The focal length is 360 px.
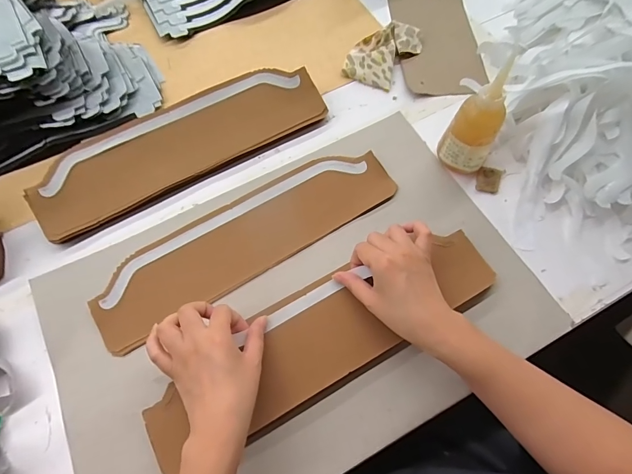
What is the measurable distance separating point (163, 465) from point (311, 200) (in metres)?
0.343

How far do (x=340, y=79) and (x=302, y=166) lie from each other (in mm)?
172

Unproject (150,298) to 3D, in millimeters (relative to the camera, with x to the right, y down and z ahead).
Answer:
(-205, 76, 446)

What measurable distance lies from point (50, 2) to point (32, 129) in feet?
0.890

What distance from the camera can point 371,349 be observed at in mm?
393

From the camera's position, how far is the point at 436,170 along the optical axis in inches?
19.93

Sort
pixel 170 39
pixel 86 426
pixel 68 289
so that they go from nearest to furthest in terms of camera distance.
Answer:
pixel 86 426, pixel 68 289, pixel 170 39

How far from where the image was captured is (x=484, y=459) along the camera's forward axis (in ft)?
1.499

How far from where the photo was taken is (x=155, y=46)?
61.4 cm

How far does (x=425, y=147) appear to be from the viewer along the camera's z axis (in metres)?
0.518

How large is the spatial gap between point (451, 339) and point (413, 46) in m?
0.470

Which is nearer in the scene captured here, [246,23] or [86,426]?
[86,426]

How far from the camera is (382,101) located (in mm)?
552

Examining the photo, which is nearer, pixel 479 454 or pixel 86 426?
pixel 86 426

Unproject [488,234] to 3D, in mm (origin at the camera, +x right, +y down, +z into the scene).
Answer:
(222, -3, 462)

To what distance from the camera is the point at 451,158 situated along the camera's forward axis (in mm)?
479

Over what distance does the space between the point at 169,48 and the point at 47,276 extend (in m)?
0.414

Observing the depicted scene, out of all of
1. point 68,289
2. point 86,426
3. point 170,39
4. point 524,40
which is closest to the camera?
point 86,426

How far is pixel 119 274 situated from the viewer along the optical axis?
453 millimetres

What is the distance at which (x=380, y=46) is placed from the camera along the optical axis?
0.576 m

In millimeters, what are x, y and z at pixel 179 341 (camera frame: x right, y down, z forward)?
(-136, 105, 359)

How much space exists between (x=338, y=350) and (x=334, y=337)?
1.5cm

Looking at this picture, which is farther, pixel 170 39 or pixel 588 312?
pixel 170 39
